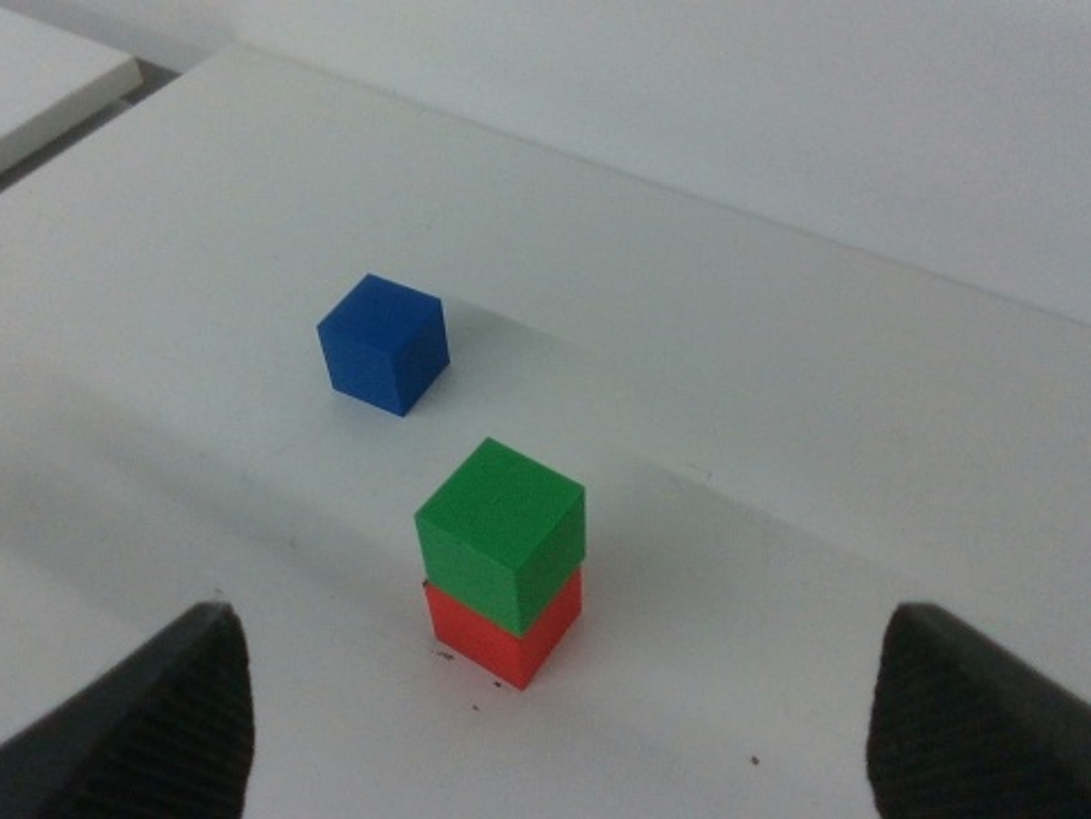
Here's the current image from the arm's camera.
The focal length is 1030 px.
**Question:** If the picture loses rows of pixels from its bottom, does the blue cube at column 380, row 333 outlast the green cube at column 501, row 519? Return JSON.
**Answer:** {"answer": "yes"}

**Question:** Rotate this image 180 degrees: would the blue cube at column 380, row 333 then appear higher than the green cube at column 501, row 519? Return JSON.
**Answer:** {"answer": "no"}

